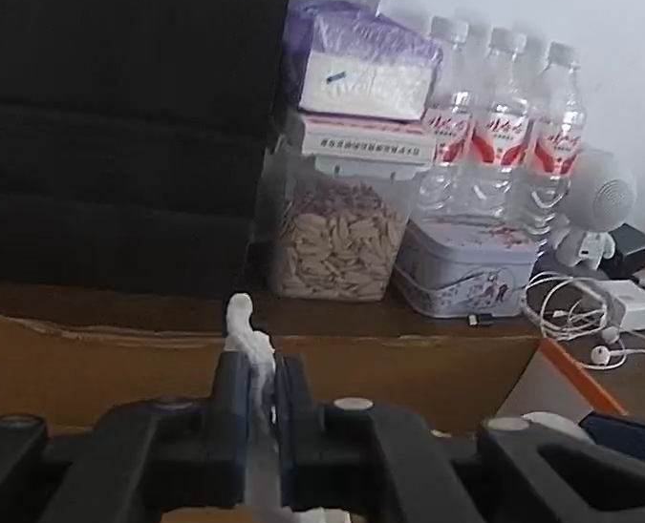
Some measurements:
How far does the camera sit from pixel (95,491), in mm? A rough figure will do. Write numbers in words. -> Seventy-six millimetres
camera to pixel (233,167) distance pls
Use mm. A rough figure will do. Write numbers in words. -> Four hundred ninety-one millimetres
the camera and pixel (354,230) more than 300 millimetres apart? -> Yes
Which has more distance from the camera: pixel (284,250) or pixel (479,402)? -> Pixel (284,250)
